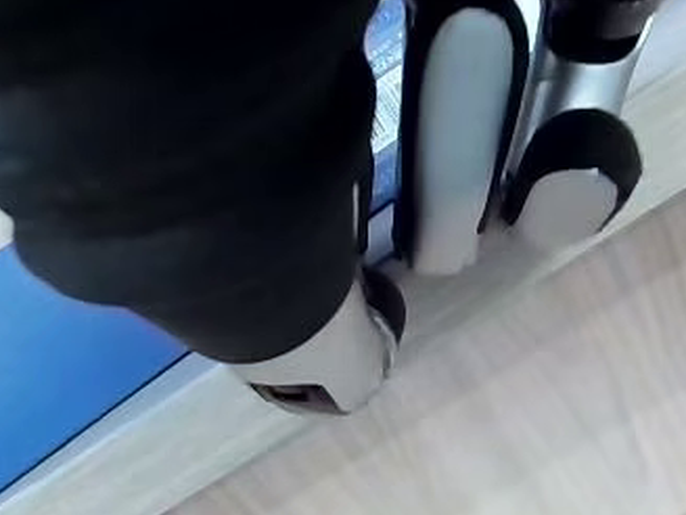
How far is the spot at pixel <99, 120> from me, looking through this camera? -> Approx. 5.0 cm
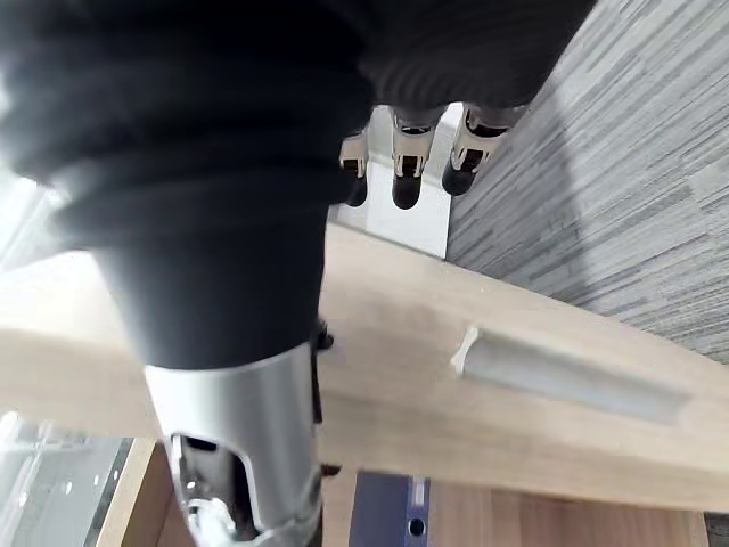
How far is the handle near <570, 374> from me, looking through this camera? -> Approx. 15.2 cm
